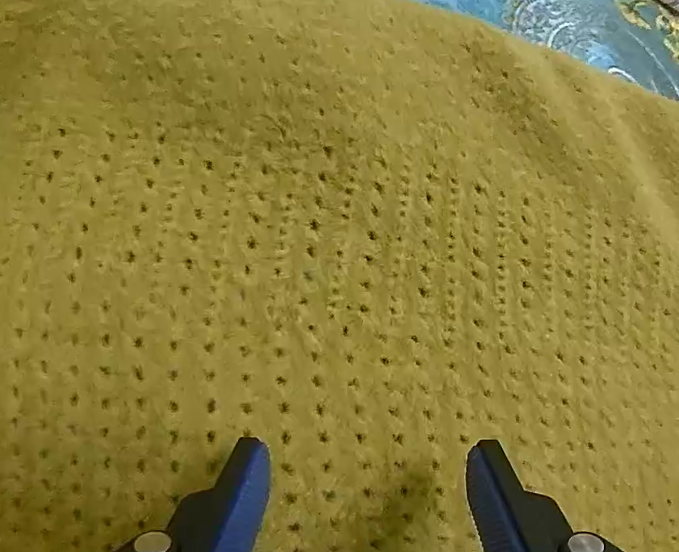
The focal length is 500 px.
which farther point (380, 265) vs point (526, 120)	Point (526, 120)
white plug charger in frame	N
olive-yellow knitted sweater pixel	(273, 252)
